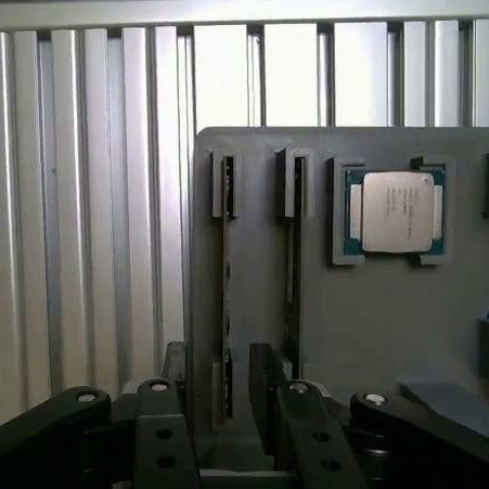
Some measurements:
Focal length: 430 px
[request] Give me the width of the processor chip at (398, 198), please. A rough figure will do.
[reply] Around 4 centimeters across.
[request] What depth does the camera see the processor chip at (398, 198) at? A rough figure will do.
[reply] Approximately 22 centimeters.
